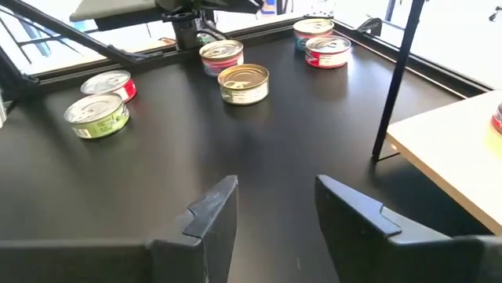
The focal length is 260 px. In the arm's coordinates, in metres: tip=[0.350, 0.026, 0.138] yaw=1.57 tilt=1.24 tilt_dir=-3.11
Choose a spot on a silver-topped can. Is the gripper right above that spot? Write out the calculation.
Silver-topped can: at (222, 53)
Spot straight below the gripper: below the image
Gap right in the image ~ -0.086 m
Gap up in the image ~ 0.417 m
Image right, in the arm's axes = (cos(yaw), sin(yaw)) = (cos(1.57), sin(1.57)) = (0.001, 1.000)
Image up, in the arm's axes = (-sin(yaw), cos(yaw)) = (-1.000, 0.001)
Move = gap right * image right + gap up * image up = -0.086 * (0.001, 1.000) + 0.417 * (-1.000, 0.001) = (-0.417, -0.086) m
Goal = tip + move = (0.350, 0.026) + (-0.417, -0.086) = (-0.067, -0.060) m
Distance to move = sqrt((-0.417)**2 + (-0.086)**2) = 0.426 m
Lined up (within 0.02 m)? 0.426 >= 0.02, so no
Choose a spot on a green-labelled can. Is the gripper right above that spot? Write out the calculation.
Green-labelled can: at (96, 115)
Spot straight below the gripper: below the image
Gap right in the image ~ -0.261 m
Gap up in the image ~ 0.246 m
Image right, in the arm's axes = (cos(yaw), sin(yaw)) = (cos(1.57), sin(1.57)) = (0.001, 1.000)
Image up, in the arm's axes = (-sin(yaw), cos(yaw)) = (-1.000, 0.001)
Move = gap right * image right + gap up * image up = -0.261 * (0.001, 1.000) + 0.246 * (-1.000, 0.001) = (-0.246, -0.261) m
Goal = tip + move = (0.350, 0.026) + (-0.246, -0.261) = (0.104, -0.235) m
Distance to move = sqrt((-0.246)**2 + (-0.261)**2) = 0.359 m
Lined up (within 0.02 m)? 0.359 >= 0.02, so no
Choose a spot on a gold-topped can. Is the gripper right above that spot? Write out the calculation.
Gold-topped can: at (243, 79)
Spot straight below the gripper: below the image
Gap right in the image ~ -0.043 m
Gap up in the image ~ 0.325 m
Image right, in the arm's axes = (cos(yaw), sin(yaw)) = (cos(1.57), sin(1.57)) = (0.001, 1.000)
Image up, in the arm's axes = (-sin(yaw), cos(yaw)) = (-1.000, 0.001)
Move = gap right * image right + gap up * image up = -0.043 * (0.001, 1.000) + 0.325 * (-1.000, 0.001) = (-0.325, -0.043) m
Goal = tip + move = (0.350, 0.026) + (-0.325, -0.043) = (0.025, -0.017) m
Distance to move = sqrt((-0.325)**2 + (-0.043)**2) = 0.328 m
Lined up (within 0.02 m)? 0.328 >= 0.02, so no
